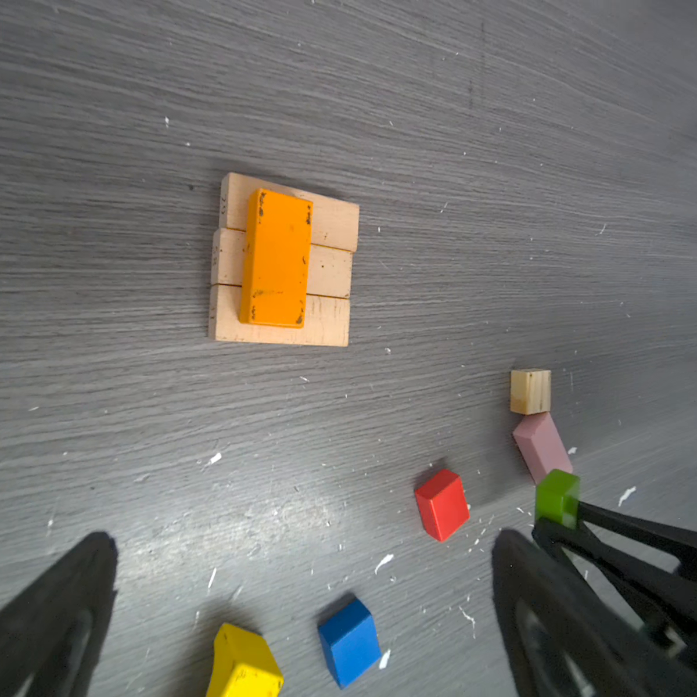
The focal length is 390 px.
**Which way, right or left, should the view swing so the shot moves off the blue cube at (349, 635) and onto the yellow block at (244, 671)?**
Left

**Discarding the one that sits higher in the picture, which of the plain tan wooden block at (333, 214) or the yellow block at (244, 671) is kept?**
The yellow block

